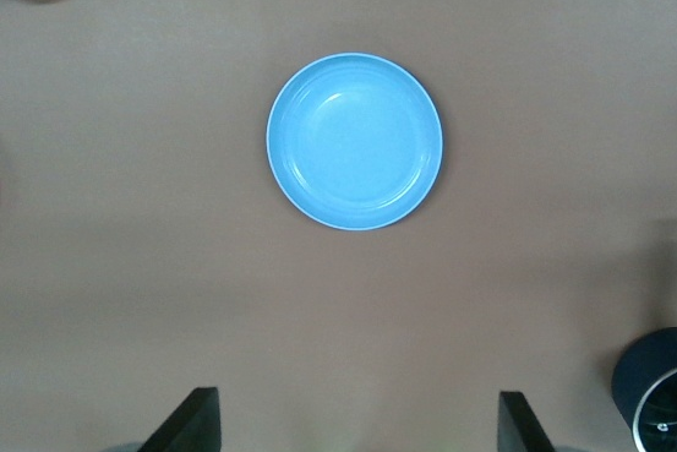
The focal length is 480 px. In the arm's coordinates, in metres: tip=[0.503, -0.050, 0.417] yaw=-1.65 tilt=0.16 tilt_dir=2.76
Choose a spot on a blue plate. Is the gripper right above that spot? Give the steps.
Blue plate: pixel (355, 140)
Where the gripper would land: (397, 187)
Error right in the picture ≈ -0.048 m
Error up in the picture ≈ 0.056 m
Picture right, in the arm's axes = (cos(yaw), sin(yaw)) = (cos(-1.65), sin(-1.65)) = (-0.079, -0.997)
Picture up, in the arm's axes = (-sin(yaw), cos(yaw)) = (0.997, -0.079)
Move = error right × picture right + error up × picture up = -0.048 × (-0.079, -0.997) + 0.056 × (0.997, -0.079) = (0.060, 0.043) m
New position = tip + move = (0.503, -0.050) + (0.060, 0.043) = (0.563, -0.007) m
Distance to move = √(0.060² + 0.043²) = 0.074 m
Lined up (within 0.02 m)? 0.074 ≥ 0.02, so no
